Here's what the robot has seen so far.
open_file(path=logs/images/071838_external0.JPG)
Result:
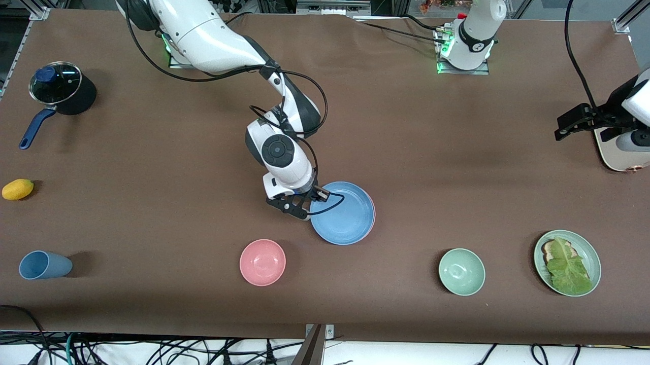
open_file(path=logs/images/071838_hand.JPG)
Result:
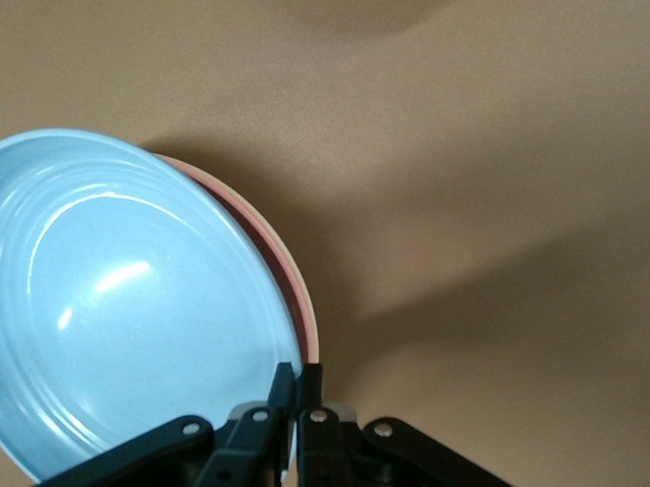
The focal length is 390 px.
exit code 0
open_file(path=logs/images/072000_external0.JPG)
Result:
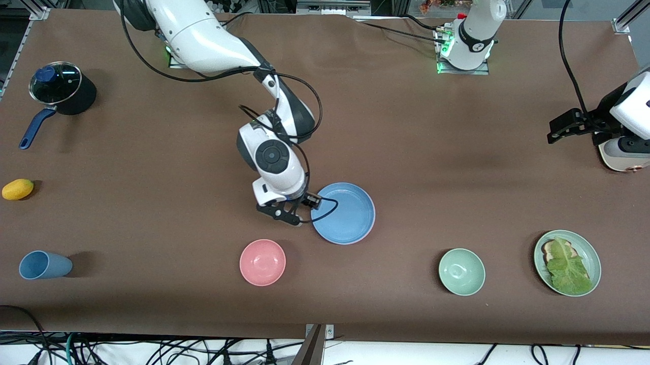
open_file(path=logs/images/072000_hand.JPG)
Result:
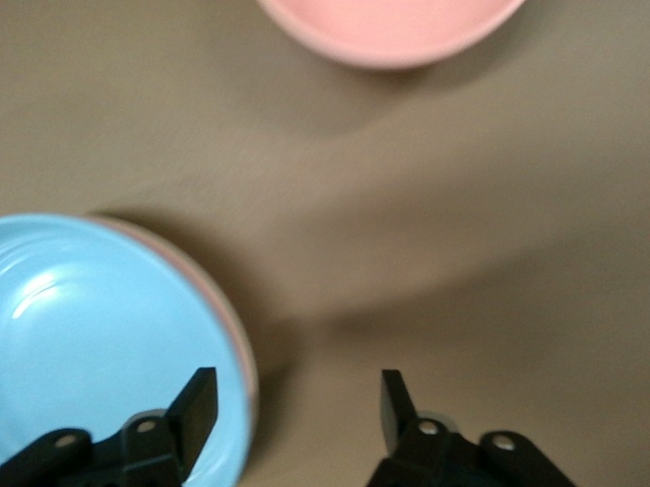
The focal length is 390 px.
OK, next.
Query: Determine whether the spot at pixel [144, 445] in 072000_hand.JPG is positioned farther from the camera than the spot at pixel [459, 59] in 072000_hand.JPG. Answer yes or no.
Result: No.
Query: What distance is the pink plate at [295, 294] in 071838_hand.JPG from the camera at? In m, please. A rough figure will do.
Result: About 0.18 m.
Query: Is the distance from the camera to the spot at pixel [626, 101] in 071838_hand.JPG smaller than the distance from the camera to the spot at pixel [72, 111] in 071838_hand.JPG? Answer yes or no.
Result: Yes.
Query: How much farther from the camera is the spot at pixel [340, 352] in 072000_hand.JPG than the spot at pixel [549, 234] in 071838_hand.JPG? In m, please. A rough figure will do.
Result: 0.04 m.
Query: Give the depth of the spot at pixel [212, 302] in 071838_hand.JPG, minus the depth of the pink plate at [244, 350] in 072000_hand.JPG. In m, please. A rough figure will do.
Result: -0.05 m.
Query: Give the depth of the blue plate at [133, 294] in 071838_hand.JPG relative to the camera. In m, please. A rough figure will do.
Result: About 0.18 m.
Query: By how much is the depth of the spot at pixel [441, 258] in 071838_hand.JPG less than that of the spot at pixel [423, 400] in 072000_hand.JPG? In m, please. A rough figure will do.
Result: 0.03 m.
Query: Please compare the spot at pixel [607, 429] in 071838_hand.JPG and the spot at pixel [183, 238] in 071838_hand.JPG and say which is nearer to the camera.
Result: The spot at pixel [183, 238] in 071838_hand.JPG.
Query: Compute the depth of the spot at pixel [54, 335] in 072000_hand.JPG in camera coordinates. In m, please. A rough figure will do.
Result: About 0.23 m.
